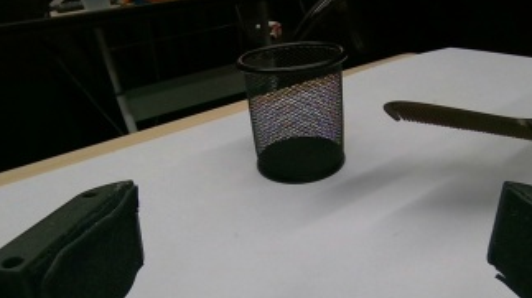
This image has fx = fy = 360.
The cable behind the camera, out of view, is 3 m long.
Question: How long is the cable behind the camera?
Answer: 3 m

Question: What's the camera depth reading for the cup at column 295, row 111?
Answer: 27.9 cm

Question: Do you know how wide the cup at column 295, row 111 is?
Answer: 7.6 cm

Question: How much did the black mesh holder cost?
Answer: Can't tell from the photo.

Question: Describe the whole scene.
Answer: A black mesh holder stands on a white surface, with a brownish object with a toothed edge coming in from the right. Two dark gripper fingers show at the lower left and right edges. The background behind the table is dark and hard to make out.

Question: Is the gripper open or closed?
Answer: The gripper is open, with its fingers wide apart.

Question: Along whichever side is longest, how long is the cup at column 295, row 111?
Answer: 12.1 cm

